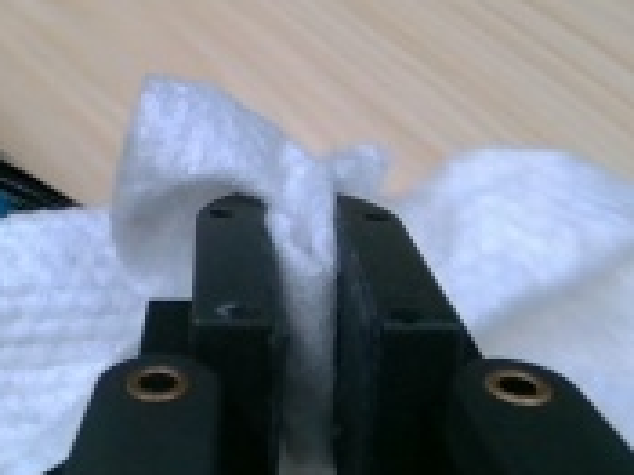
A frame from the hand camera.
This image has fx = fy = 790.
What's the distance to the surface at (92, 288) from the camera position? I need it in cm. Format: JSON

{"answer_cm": 10.8}

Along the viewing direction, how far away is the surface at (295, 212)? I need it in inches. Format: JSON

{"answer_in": 3.9}

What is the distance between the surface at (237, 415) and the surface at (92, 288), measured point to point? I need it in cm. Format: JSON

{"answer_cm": 4.3}

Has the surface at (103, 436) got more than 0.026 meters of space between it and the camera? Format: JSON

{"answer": true}

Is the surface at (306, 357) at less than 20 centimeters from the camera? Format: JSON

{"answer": true}

